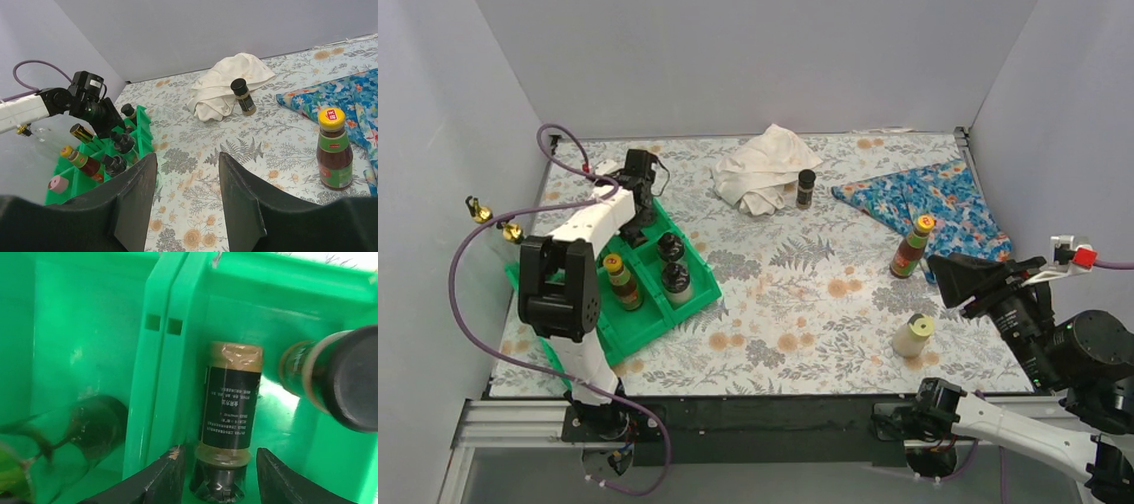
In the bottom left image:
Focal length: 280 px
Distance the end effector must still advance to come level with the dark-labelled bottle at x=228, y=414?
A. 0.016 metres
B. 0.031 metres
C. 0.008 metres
B
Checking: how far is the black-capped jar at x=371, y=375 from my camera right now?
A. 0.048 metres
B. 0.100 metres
B
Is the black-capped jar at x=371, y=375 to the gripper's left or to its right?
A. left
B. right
B
